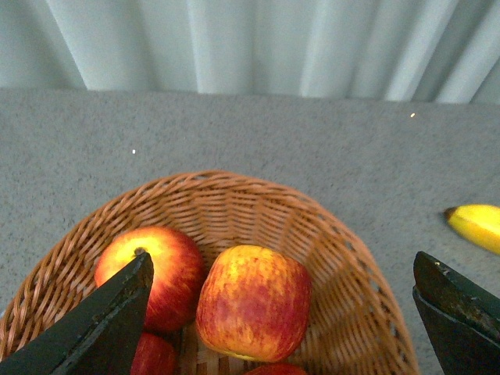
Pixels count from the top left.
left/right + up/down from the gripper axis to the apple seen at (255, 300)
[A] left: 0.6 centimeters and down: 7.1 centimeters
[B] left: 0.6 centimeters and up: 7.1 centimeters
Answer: [A] left: 0.6 centimeters and down: 7.1 centimeters
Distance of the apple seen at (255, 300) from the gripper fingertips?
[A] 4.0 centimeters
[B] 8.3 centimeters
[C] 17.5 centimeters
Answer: [B] 8.3 centimeters
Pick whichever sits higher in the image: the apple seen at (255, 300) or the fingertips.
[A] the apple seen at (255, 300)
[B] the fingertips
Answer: [B] the fingertips
